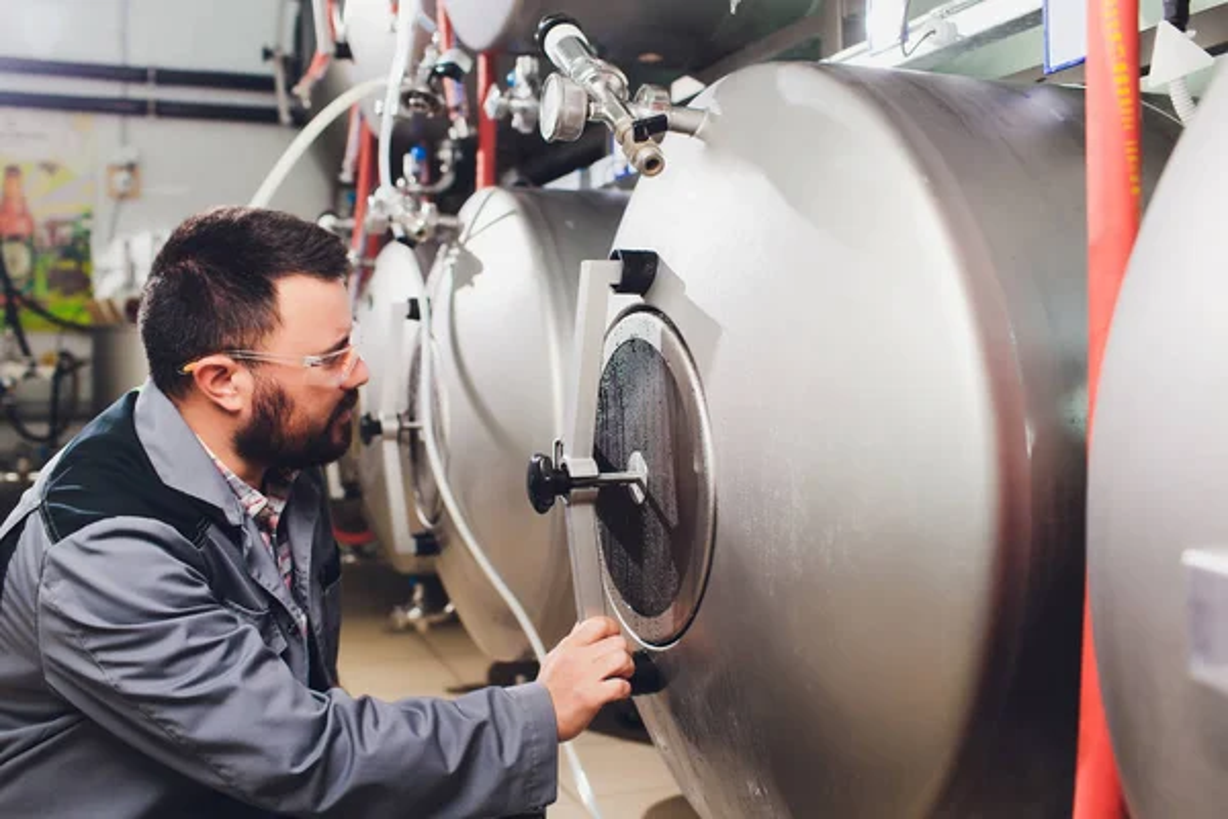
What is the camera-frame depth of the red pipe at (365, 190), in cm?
283.0
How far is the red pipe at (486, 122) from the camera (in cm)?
210.0
